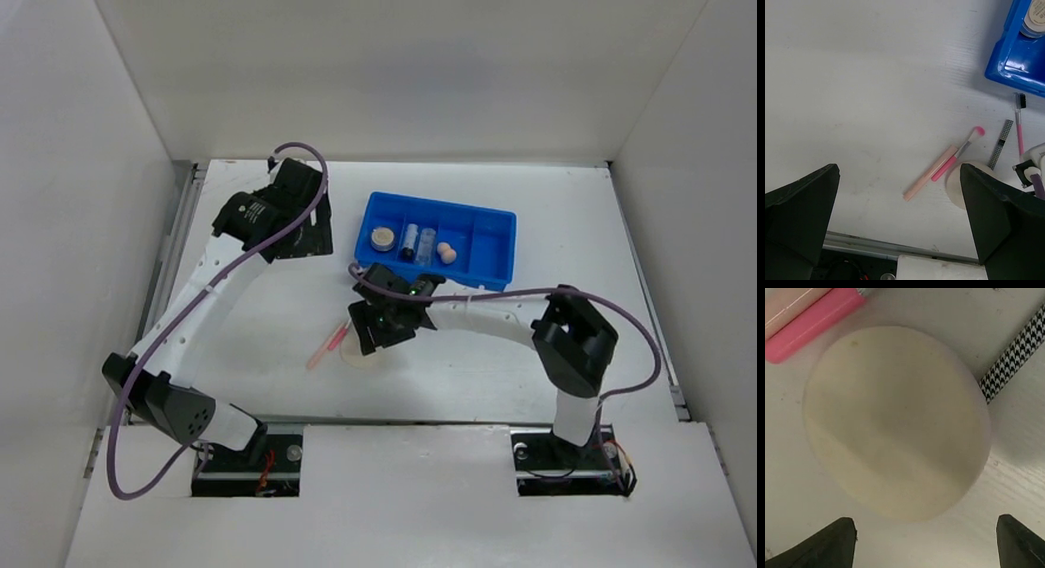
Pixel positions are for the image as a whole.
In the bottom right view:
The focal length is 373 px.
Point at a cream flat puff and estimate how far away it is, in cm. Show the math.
Location: (897, 420)
Opposite edges: (828, 350), (968, 490)
Span in the image = √((968 - 828)² + (490 - 350)²) = 198 px
True span ≈ 8.4 cm
Distance from the camera = focal length · true span / span in the image = 373 · 8.4 / 198 = 15.8 cm
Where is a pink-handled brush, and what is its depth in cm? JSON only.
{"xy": [824, 317], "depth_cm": 15.3}
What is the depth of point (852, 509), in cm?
20.8
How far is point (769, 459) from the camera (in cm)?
20.6
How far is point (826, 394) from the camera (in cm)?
16.4
